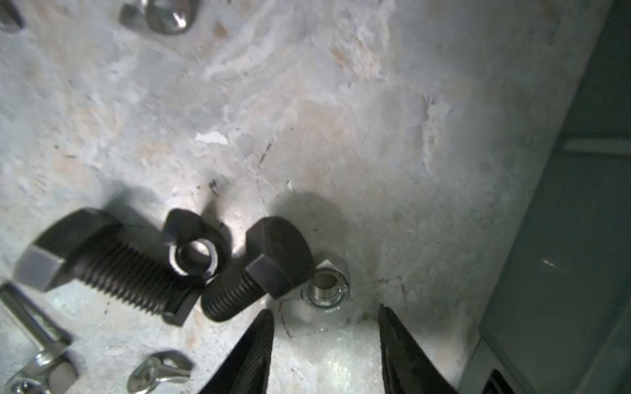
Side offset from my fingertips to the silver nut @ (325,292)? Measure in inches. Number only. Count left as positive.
-0.1

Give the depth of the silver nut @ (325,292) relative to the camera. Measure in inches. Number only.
3.7

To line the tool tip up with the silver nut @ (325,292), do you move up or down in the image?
up

